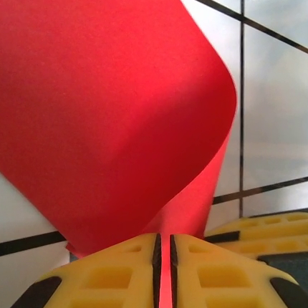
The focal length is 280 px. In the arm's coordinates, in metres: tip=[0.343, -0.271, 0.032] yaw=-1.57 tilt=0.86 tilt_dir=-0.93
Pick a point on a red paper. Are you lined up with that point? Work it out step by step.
Red paper: at (77, 99)
Spot straight below the gripper: (126, 231)
Error right in the image ≈ -0.021 m
Error up in the image ≈ 0.050 m
Image right, in the arm's axes = (cos(yaw), sin(yaw)) = (cos(-1.57), sin(-1.57)) = (0.001, -1.000)
Image up, in the arm's axes = (-sin(yaw), cos(yaw)) = (1.000, 0.001)
Move = error right * image right + error up * image up = -0.021 * (0.001, -1.000) + 0.050 * (1.000, 0.001) = (0.050, 0.021) m
Target = tip + move = (0.343, -0.271) + (0.050, 0.021) = (0.393, -0.250) m
Length of the move = sqrt(0.050^2 + 0.021^2) = 0.054 m
Lined up (within 0.02 m)? 0.054 >= 0.02, so no
